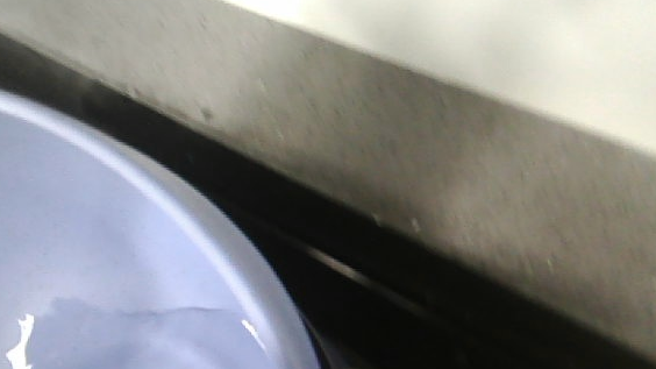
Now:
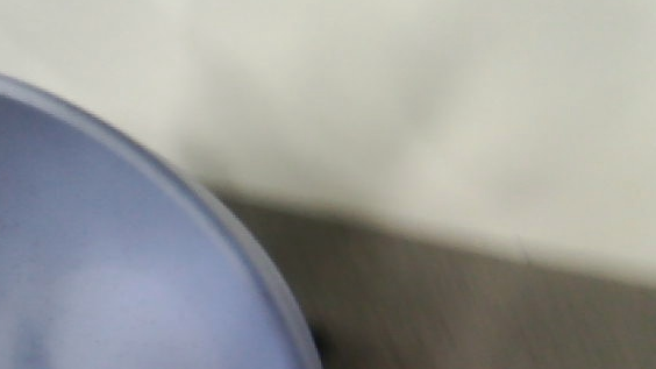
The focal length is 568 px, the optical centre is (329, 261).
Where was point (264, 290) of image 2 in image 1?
moved
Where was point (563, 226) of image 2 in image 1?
out of view
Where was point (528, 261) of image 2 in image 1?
out of view
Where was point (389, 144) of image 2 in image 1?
out of view
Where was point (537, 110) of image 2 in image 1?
out of view
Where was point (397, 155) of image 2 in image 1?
out of view
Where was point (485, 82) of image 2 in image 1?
out of view
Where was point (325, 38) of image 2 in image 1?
out of view
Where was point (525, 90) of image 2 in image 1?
out of view
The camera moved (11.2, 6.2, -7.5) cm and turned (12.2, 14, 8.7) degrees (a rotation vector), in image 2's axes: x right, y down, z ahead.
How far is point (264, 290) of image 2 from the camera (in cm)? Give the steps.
Same point in image 1: it moved, so can't triangulate
Depth by eye ≈ 12.9 cm
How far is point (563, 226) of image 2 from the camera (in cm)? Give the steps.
Same point in image 1: out of view, so can't triangulate
Depth by eye ≈ 39.3 cm
